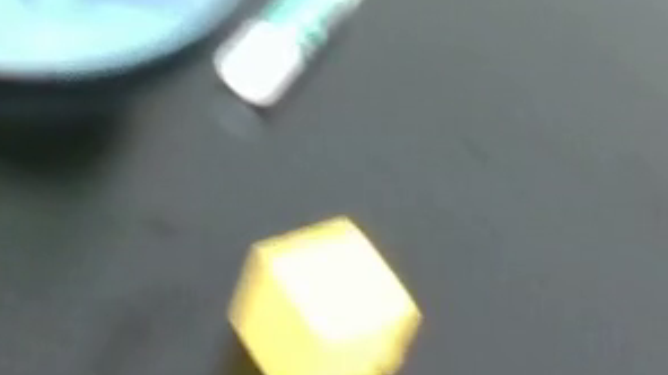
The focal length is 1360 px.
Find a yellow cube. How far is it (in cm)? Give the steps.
Location: (323, 317)
Edges: (255, 358), (388, 269)
Span in the image = √((388 - 255)² + (358 - 269)²) = 160 px
Physical span ≈ 5.1 cm
Depth = focal length × physical span / span in the image = 1360 × 5.1 / 160 = 43.3 cm
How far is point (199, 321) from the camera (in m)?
0.44
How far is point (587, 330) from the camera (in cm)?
49.4
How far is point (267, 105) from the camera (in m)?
0.54
